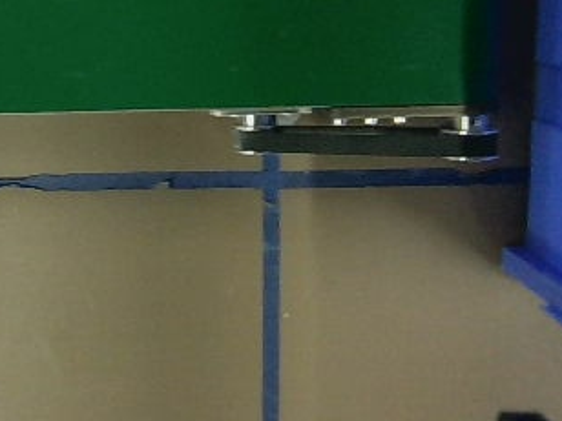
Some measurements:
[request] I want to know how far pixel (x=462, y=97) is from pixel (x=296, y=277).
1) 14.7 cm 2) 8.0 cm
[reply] 1)
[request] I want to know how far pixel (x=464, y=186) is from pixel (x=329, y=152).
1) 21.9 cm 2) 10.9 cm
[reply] 2)
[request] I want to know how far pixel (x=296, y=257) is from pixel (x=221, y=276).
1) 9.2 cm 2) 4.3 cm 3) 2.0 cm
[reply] 2)
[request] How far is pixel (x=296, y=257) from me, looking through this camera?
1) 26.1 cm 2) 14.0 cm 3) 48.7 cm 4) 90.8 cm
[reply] 3)
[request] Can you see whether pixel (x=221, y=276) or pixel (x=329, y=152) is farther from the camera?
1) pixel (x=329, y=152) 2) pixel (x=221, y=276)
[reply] 2)
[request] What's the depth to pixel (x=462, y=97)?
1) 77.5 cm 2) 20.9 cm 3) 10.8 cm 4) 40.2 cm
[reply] 4)
